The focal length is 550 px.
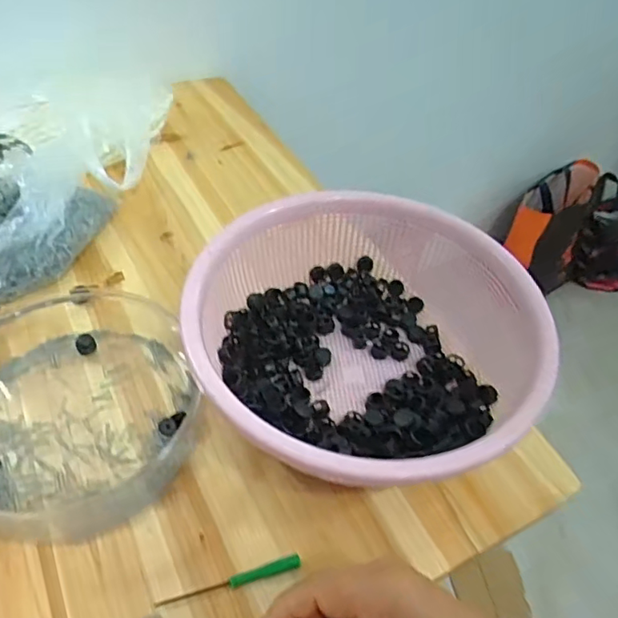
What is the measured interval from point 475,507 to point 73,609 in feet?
0.969

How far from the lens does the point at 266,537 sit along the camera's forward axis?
39.6 cm

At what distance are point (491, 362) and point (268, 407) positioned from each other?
0.192 meters

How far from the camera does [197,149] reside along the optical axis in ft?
2.438

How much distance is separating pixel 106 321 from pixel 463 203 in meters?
1.454

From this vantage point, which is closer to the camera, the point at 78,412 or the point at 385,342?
the point at 78,412

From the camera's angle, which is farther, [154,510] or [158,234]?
[158,234]

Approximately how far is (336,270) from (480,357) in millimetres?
165

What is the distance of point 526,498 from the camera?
1.413 ft

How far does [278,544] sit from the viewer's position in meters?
0.392

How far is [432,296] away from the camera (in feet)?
1.758

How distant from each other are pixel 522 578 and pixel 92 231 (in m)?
1.106

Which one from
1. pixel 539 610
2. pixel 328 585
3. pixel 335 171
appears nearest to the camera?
pixel 328 585

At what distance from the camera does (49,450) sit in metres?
0.427

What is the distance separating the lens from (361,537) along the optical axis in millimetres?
401

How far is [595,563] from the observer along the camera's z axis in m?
1.189

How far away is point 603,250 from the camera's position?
1.627 meters

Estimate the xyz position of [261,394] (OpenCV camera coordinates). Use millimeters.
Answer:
(-39, 71, 452)

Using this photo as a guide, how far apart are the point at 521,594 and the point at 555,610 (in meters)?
0.076

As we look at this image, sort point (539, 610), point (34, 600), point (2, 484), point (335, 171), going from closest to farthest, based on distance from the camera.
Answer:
point (34, 600), point (2, 484), point (539, 610), point (335, 171)

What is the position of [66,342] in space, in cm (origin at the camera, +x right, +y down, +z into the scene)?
(-22.4, 3.1, 50.5)

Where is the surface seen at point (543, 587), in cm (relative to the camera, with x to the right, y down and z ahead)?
(49.6, 59.1, 115.5)

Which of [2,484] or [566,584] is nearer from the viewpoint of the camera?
[2,484]
